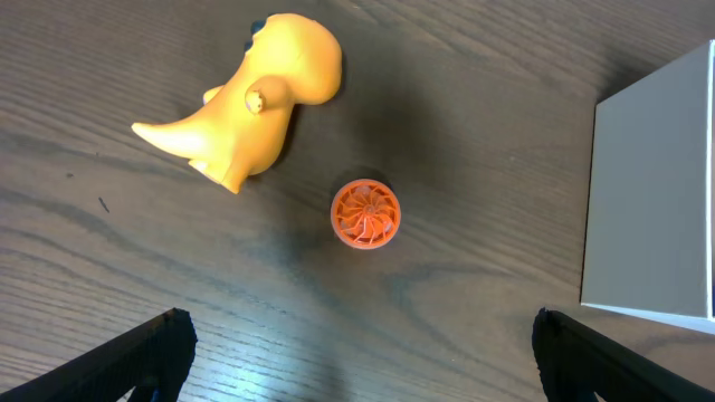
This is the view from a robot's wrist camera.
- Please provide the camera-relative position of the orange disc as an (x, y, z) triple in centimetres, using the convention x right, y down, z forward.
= (0.3, 0.9, 26.0)
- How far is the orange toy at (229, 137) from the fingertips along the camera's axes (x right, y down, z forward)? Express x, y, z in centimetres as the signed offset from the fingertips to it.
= (-8.1, -7.4, 13.1)
